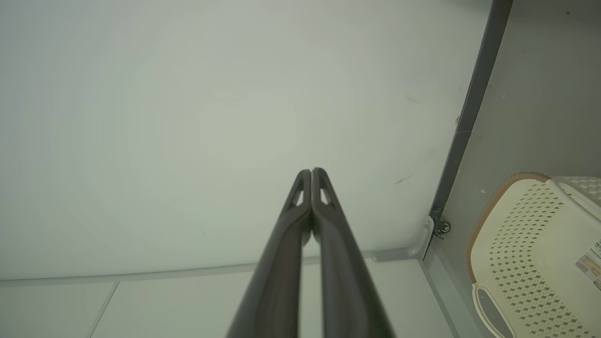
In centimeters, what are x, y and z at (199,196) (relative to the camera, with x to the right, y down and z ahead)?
(-30.1, 9.0, 69.2)

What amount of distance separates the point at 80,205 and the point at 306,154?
2.283 feet

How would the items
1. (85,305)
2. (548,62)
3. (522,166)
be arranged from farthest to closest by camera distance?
(85,305) > (522,166) > (548,62)

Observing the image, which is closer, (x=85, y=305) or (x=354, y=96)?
(x=354, y=96)

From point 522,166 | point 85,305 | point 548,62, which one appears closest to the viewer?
point 548,62

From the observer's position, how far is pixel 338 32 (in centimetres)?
46.8

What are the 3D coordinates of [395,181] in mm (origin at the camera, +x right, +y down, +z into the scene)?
(292, 46, 714)

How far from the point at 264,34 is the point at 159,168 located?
0.44 meters

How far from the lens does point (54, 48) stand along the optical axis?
442 mm

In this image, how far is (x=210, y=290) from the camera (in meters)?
0.81

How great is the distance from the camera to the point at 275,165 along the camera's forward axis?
64.9 centimetres

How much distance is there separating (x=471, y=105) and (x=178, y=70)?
69.6cm

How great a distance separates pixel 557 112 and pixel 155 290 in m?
1.20

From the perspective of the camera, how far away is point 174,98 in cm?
52.2

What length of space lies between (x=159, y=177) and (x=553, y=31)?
36.17 inches

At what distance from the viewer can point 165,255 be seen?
2.742 feet

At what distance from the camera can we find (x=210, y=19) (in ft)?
1.44

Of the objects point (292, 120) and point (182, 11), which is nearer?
point (182, 11)

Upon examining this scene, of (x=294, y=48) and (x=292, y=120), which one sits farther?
(x=292, y=120)

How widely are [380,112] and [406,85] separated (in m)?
0.08

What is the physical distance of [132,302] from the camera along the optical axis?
78.6cm

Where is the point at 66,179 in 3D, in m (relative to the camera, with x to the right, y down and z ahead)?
(-0.649, 0.035, 0.620)

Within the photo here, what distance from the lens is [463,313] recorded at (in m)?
0.69
